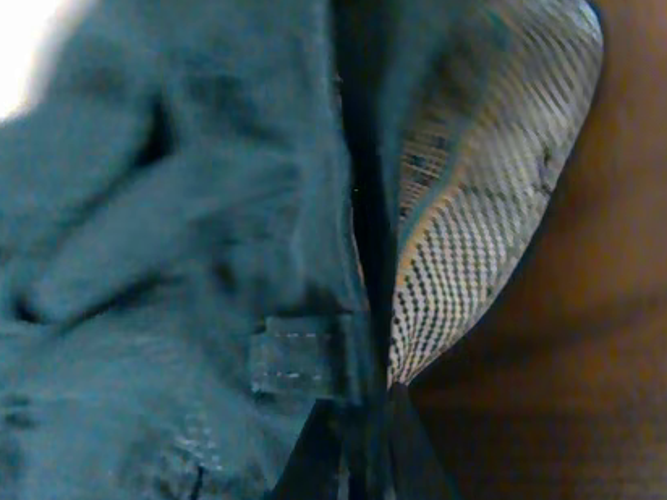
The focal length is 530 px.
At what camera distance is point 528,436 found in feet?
0.43

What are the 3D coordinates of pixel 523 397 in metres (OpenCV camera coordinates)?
(0.048, 0.037, 0.131)

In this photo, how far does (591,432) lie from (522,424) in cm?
1.7

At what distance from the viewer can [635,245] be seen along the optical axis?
0.11m

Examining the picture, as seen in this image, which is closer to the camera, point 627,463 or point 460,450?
point 627,463

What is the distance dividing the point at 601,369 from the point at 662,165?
0.05 meters

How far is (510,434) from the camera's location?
0.440 ft

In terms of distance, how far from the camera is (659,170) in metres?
0.11

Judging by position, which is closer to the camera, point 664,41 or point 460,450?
point 664,41

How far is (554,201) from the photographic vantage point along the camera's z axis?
12.2 centimetres

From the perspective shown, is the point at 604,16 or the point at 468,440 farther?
the point at 468,440

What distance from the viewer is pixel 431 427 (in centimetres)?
14.9

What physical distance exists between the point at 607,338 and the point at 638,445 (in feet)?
0.08

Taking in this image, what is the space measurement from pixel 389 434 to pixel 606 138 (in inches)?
3.27

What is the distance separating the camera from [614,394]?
11.7 centimetres

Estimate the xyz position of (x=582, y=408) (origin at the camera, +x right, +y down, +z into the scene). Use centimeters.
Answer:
(5.9, 3.8, 12.2)

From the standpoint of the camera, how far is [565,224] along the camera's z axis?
12.1 cm

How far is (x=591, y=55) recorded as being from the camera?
0.11 m

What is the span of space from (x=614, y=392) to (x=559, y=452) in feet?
0.07

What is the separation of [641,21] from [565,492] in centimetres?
11.1

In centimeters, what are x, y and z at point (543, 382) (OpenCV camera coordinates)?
(5.2, 3.3, 12.8)
